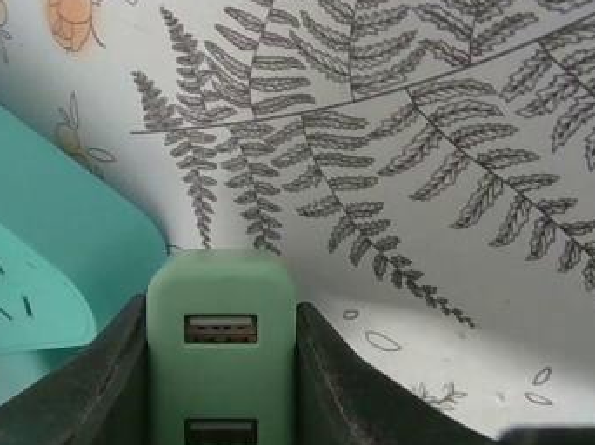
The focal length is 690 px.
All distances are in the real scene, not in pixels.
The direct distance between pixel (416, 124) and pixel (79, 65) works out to 4 inches.
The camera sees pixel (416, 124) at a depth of 5 inches.
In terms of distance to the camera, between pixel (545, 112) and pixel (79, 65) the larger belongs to pixel (79, 65).
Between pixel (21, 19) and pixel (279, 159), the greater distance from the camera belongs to pixel (21, 19).
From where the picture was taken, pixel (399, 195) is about 6 inches away.
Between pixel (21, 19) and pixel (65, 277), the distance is 3 inches.
